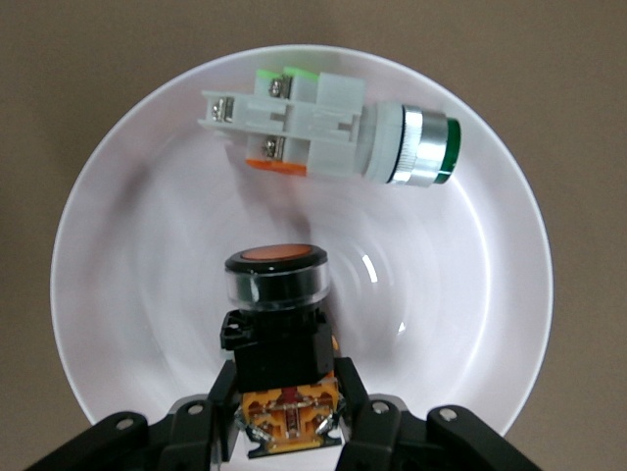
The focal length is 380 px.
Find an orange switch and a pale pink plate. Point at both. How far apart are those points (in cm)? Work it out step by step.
Orange switch: at (277, 294), depth ≈ 11.6 cm
Pale pink plate: at (128, 294), depth ≈ 15.2 cm
Gap across the image ≈ 6.4 cm
Depth gap = 15.2 - 11.6 = 3.6 cm
Distance = √(gap across the image² + depth gap²) = √(6.4² + 3.6²) = 7.3 cm
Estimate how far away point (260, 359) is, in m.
0.12
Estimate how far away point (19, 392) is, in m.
0.16
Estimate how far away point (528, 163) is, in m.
0.15
